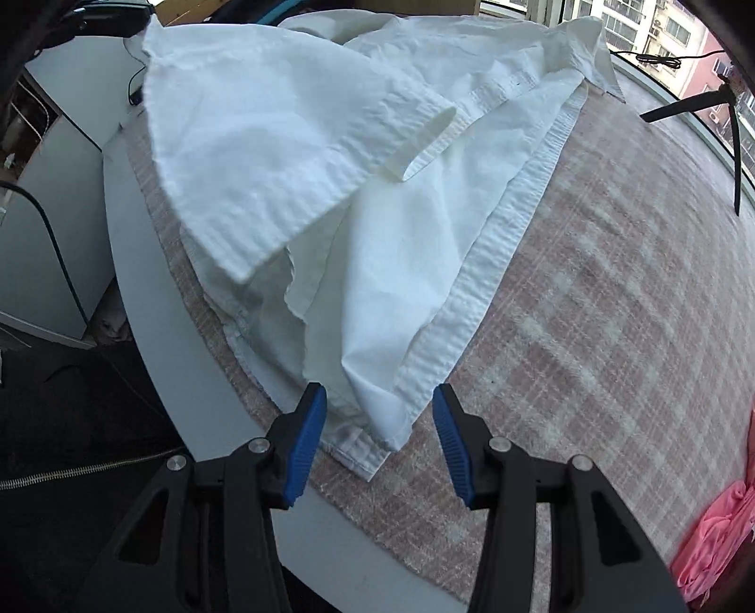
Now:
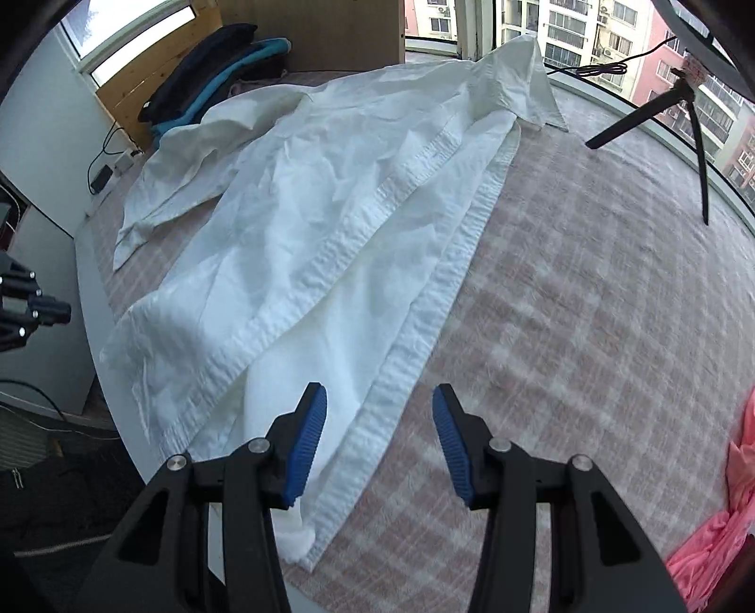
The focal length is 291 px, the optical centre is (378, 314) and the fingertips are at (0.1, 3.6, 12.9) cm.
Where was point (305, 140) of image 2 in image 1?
[396, 47]
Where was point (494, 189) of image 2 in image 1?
[569, 122]
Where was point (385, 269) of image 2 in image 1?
[481, 153]
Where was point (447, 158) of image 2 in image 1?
[528, 89]
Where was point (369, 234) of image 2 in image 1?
[469, 122]
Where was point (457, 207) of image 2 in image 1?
[542, 124]
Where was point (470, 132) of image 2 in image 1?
[545, 79]
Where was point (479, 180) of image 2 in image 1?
[557, 111]
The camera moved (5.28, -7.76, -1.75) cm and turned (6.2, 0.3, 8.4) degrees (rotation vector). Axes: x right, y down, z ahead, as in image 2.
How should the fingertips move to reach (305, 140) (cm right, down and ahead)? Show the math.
Same point in image 1: (396, 47)
Lens distortion: too large to triangulate
Estimated depth ≈ 23.5 cm
Right of the camera ≈ -6.9 cm
Down from the camera ≈ -16.6 cm
From the fingertips = (right, down, depth) - fingertips = (-6.9, -16.6, 23.5) - (0.1, 3.6, 12.9) = (-7.0, -20.2, 10.6) cm
If I closed now, would that point be between the fingertips? no
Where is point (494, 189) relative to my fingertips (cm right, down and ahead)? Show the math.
Same point in image 1: (569, 122)
Lens distortion: too large to triangulate
Estimated depth ≈ 22.0 cm
Right of the camera ≈ 10.1 cm
Down from the camera ≈ -10.7 cm
From the fingertips = (right, down, depth) - fingertips = (10.1, -10.7, 22.0) - (0.1, 3.6, 12.9) = (10.0, -14.3, 9.1) cm
If I closed now, would that point be between the fingertips? no
